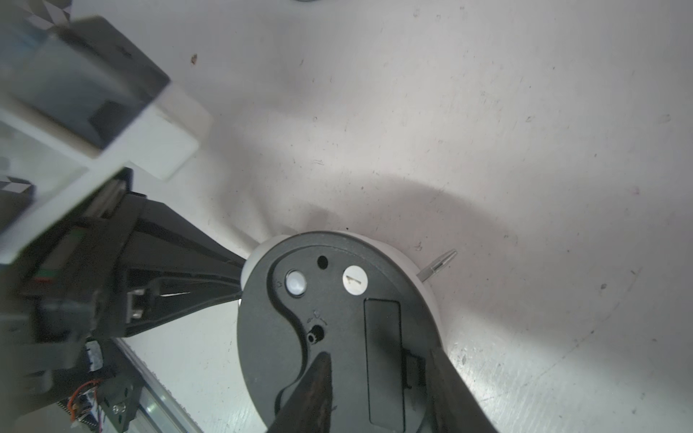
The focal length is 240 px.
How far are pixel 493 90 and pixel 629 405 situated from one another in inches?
6.49

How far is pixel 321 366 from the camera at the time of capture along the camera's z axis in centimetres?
8.3

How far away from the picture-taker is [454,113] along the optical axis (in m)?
0.150

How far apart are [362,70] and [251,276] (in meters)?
0.152

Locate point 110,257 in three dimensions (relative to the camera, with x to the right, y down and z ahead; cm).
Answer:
(-12.4, 1.4, 11.8)

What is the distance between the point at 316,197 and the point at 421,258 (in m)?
0.089

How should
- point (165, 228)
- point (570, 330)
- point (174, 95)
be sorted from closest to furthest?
1. point (174, 95)
2. point (570, 330)
3. point (165, 228)

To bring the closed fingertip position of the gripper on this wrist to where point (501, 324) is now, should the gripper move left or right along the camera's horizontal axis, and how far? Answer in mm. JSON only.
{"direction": "right", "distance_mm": 78}

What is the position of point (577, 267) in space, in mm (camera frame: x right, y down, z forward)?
(110, 20, 124)

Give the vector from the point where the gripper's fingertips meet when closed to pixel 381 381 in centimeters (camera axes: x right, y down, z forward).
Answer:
(0.8, 1.4, 1.3)

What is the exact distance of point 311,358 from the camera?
12.2cm

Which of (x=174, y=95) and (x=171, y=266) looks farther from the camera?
(x=171, y=266)

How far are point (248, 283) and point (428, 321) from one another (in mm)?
98

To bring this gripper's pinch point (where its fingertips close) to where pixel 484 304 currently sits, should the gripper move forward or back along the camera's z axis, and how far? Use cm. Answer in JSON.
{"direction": "forward", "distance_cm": 4.5}

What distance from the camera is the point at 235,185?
0.224m

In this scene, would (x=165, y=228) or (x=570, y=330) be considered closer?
(x=570, y=330)

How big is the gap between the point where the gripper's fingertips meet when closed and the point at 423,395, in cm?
3.1

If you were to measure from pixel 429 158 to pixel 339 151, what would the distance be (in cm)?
6.6

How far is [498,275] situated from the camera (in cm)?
13.8

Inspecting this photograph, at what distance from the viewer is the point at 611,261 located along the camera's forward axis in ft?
0.392

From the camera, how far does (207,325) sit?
0.238 metres

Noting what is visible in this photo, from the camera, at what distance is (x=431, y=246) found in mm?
153

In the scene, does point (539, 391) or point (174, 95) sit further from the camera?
point (539, 391)

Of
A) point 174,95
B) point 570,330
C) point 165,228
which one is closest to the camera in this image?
point 174,95

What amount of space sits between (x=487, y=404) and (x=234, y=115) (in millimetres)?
287

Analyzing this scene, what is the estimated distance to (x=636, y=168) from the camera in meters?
0.117

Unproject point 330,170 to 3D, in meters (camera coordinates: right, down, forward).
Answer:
(-0.024, -0.039, 0.184)
